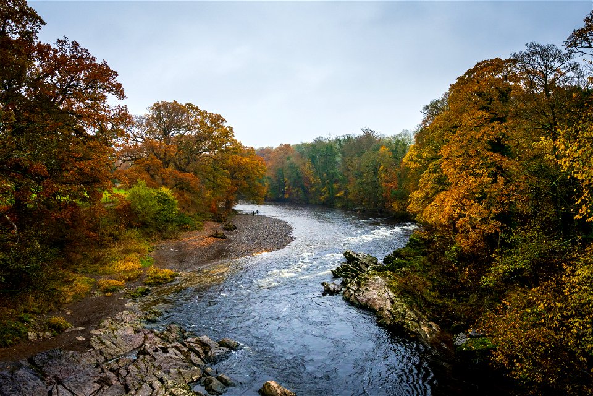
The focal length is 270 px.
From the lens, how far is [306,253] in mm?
25219

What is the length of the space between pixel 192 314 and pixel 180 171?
27.3m

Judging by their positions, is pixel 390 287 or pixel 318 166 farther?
pixel 318 166

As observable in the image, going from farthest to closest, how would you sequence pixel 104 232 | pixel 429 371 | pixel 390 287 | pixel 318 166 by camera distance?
1. pixel 318 166
2. pixel 104 232
3. pixel 390 287
4. pixel 429 371

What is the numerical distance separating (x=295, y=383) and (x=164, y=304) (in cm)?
862

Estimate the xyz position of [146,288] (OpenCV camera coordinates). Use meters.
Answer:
(-8.70, 5.23, 15.88)

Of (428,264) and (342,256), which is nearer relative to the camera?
(428,264)

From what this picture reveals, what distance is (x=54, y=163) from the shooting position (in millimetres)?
11633

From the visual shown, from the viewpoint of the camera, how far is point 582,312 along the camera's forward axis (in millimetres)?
6832

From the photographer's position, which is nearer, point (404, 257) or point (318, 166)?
point (404, 257)

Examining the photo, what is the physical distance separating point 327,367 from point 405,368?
2.86 metres

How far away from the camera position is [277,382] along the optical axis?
30.4 feet

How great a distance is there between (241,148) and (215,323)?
111 feet

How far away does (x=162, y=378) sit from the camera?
833 centimetres

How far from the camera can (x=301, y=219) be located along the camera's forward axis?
4903cm

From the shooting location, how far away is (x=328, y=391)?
8906mm

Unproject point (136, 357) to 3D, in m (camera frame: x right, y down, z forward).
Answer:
(-5.45, 5.41, 9.34)

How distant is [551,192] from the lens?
39.2ft

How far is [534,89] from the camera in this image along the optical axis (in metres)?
14.3

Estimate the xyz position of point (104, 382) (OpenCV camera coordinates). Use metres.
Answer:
(-5.46, 5.23, 7.80)

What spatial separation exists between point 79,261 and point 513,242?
24110 millimetres

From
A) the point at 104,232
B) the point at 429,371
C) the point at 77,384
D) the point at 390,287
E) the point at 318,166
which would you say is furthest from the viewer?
the point at 318,166

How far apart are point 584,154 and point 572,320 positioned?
13.5ft
